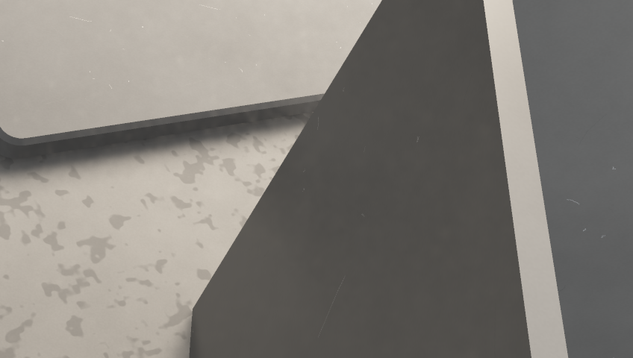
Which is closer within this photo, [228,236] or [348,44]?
[228,236]

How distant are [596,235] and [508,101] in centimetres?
17.7

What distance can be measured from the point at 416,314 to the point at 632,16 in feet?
0.442

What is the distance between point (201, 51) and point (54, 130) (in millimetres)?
92

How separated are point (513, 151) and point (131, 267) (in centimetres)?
25.2

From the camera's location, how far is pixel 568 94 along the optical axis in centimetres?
42.8

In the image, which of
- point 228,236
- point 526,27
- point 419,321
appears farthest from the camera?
point 228,236

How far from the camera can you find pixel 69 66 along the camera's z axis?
56.1 cm

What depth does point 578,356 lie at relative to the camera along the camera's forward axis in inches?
20.96

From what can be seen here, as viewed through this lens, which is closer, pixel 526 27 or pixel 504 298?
pixel 504 298

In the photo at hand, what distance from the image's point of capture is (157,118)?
1.848 ft

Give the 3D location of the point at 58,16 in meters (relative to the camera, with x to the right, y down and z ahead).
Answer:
(-0.109, -0.069, 0.578)

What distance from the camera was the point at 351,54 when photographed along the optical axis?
424 millimetres

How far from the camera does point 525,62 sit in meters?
0.417

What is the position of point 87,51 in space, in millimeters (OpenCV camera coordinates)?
(-96, -53, 571)

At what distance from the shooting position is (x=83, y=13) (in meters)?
0.585

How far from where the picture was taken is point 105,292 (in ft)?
1.676

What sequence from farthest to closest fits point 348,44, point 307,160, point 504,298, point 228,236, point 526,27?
point 348,44 > point 228,236 > point 307,160 > point 526,27 > point 504,298

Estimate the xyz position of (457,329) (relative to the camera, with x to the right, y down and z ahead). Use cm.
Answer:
(3.1, 3.3, 29.8)

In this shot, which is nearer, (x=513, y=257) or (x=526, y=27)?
(x=513, y=257)

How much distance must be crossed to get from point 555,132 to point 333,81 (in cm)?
7.4

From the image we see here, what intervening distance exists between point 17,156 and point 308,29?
0.170 meters

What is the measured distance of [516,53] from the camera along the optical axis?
0.327 m
